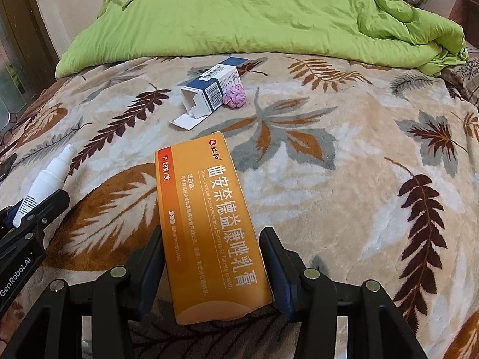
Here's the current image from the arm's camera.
Input: Width across the orange box, please. Roughly is fine.
Output: 4 cm
Input: Let me know the depth of the orange box. Roughly is fine.
Output: 10 cm
